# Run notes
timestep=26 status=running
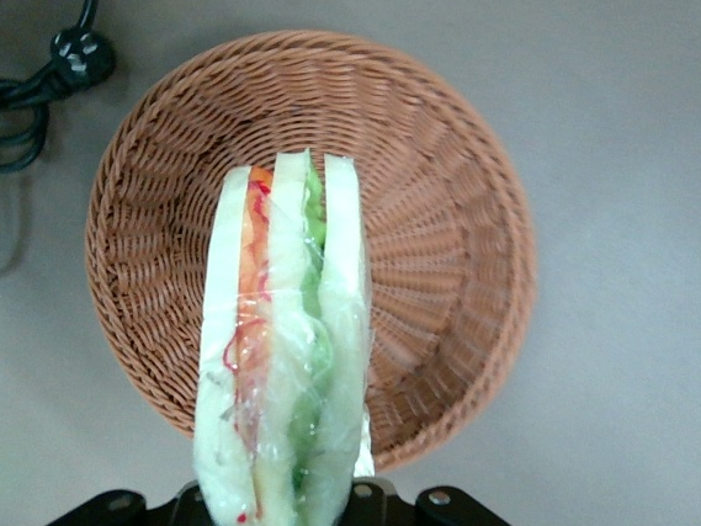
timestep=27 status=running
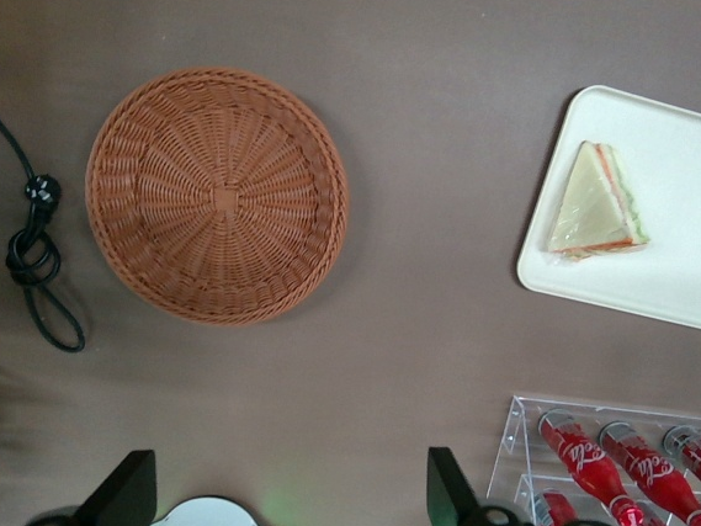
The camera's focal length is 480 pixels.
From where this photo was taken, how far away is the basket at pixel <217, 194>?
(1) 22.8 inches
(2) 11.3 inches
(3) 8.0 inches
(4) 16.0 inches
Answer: (1)
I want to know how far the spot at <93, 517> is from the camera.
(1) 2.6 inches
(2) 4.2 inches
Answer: (2)
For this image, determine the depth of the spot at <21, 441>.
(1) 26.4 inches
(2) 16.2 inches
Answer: (1)
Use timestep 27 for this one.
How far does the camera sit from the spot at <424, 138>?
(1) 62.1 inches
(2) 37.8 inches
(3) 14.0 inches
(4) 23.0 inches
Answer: (4)
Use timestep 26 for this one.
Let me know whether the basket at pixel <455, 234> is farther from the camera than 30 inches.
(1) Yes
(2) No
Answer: (2)
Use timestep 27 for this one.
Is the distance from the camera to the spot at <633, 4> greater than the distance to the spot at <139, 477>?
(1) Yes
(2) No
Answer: (1)
